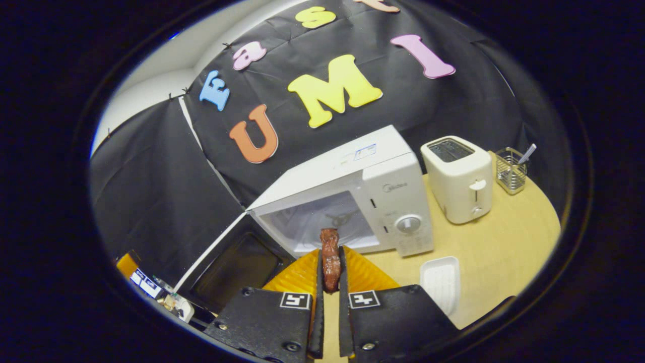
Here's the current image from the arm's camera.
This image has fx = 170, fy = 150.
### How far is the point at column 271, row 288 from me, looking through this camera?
7.2 centimeters.

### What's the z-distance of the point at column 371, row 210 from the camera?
27.2 centimeters.

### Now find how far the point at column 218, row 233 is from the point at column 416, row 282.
102.6 centimeters.

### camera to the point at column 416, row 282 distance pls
22.5 centimeters.

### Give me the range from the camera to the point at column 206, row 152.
90.2 centimeters.

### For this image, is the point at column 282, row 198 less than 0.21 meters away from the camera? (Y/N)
N.

